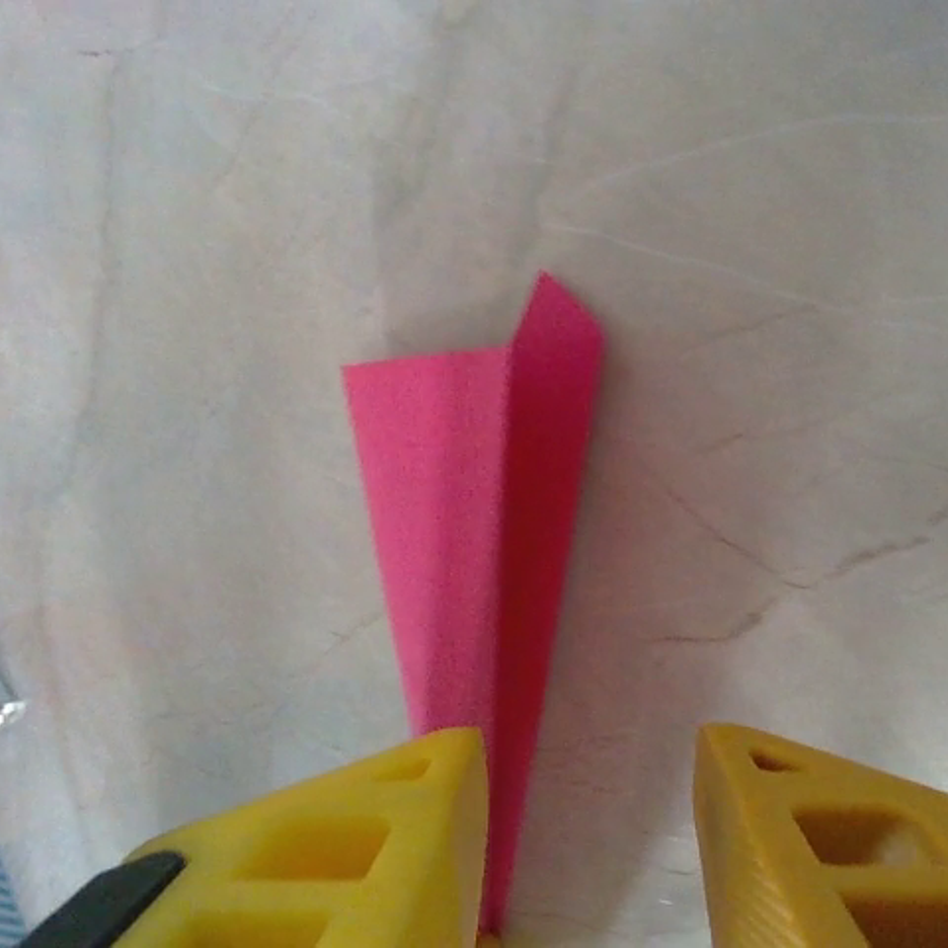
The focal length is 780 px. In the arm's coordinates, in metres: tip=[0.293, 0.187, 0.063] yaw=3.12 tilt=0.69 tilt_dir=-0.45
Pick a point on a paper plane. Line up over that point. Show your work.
Paper plane: at (482, 536)
Going straight down, the gripper lands at: (770, 632)
Error right in the picture ≈ -0.063 m
Error up in the picture ≈ 0.009 m
Picture right, in the arm's axes = (cos(yaw), sin(yaw)) = (cos(3.12), sin(3.12)) = (-1.000, 0.022)
Picture up, in the arm's axes = (-sin(yaw), cos(yaw)) = (-0.022, -1.000)
Move = error right × picture right + error up × picture up = -0.063 × (-1.000, 0.022) + 0.009 × (-0.022, -1.000) = (0.063, -0.010) m
Goal = tip + move = (0.293, 0.187) + (0.063, -0.010) = (0.356, 0.177) m
Length of the move = √(0.063² + (-0.010)²) = 0.064 m
Already lined up (within 0.02 m)? 0.064 ≥ 0.02, so no
